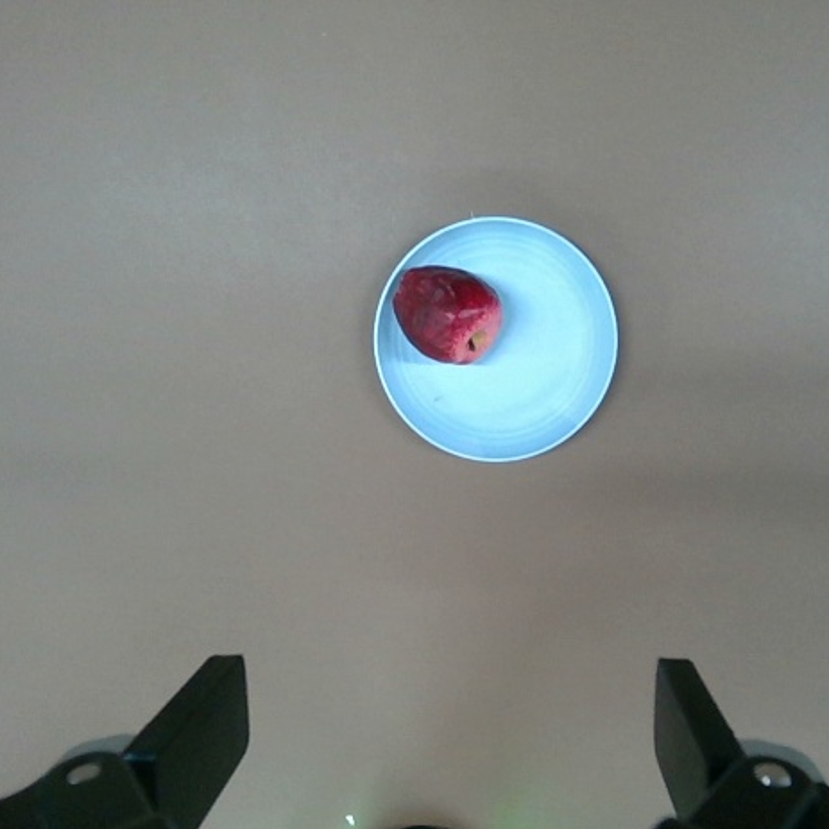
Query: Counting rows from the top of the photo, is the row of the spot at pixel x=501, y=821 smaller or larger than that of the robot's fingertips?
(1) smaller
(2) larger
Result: (2)
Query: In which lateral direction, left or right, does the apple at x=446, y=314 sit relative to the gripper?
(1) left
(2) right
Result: (1)
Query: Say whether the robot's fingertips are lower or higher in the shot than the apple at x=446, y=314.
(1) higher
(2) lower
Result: (2)
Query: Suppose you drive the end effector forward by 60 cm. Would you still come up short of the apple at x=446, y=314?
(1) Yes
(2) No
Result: (2)
